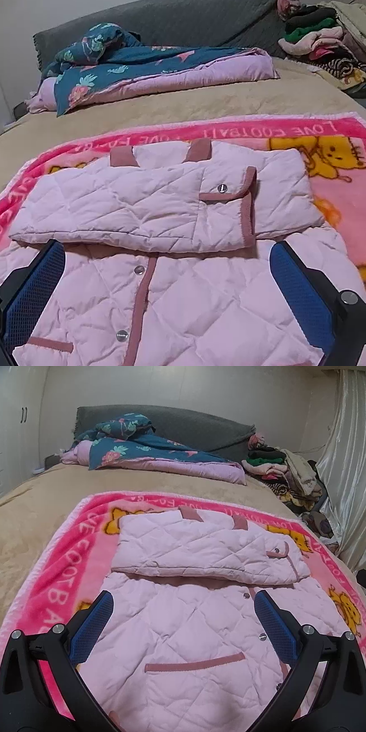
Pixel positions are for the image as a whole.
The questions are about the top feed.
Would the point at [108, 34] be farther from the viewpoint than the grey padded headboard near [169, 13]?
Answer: no
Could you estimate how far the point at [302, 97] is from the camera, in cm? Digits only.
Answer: 88
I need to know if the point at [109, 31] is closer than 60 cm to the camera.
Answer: no
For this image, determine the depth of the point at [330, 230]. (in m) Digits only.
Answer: 0.32
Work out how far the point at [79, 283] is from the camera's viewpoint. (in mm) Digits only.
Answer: 300
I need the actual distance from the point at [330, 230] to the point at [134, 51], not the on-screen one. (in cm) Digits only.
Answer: 147
